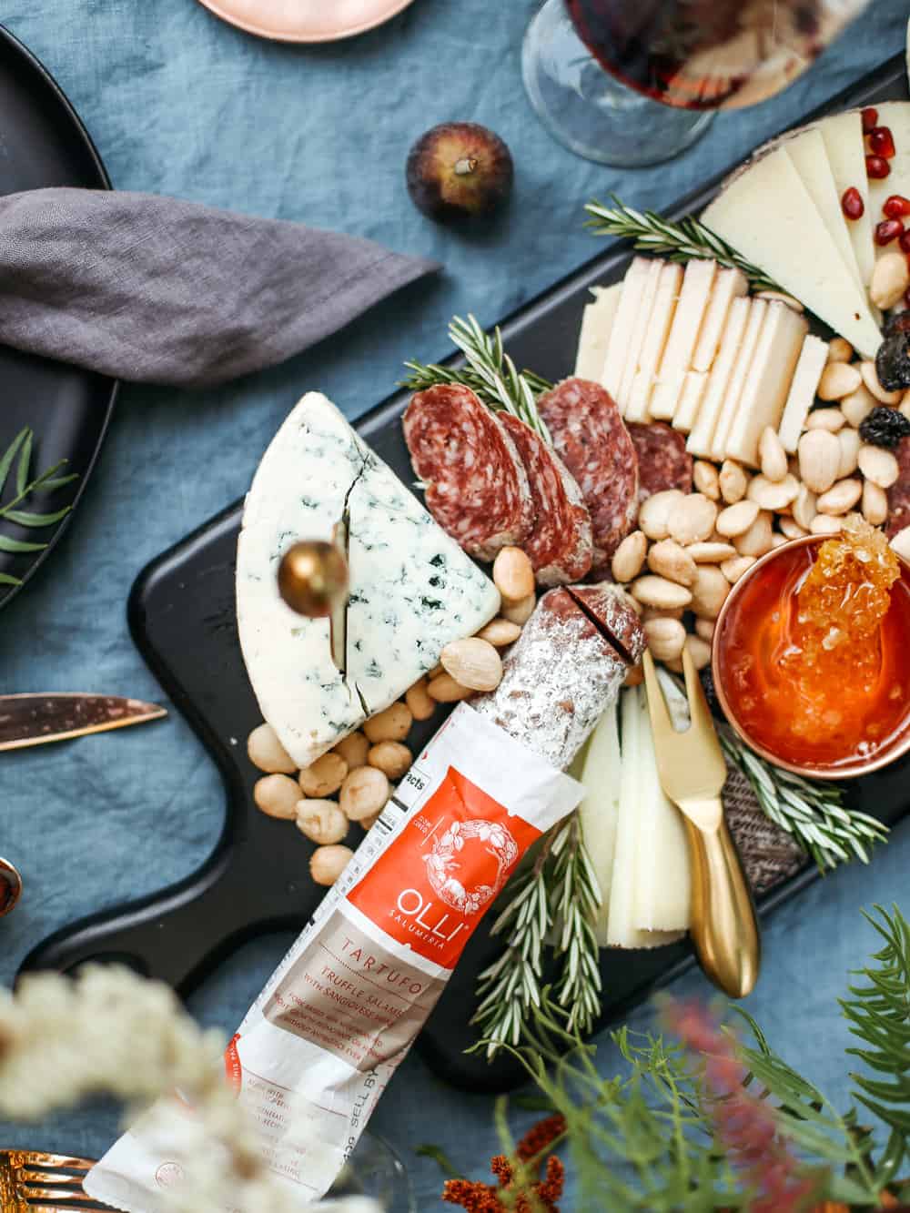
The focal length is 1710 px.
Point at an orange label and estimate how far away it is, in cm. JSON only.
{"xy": [444, 871], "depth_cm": 55.7}
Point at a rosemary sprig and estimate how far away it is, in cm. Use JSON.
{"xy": [530, 936], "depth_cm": 58.7}
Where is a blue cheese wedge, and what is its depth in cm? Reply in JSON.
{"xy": [382, 585], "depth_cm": 58.0}
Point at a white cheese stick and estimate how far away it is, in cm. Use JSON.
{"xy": [767, 381], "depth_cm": 59.1}
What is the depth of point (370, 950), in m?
0.56
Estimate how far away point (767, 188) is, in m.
0.60
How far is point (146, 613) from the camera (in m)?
0.61
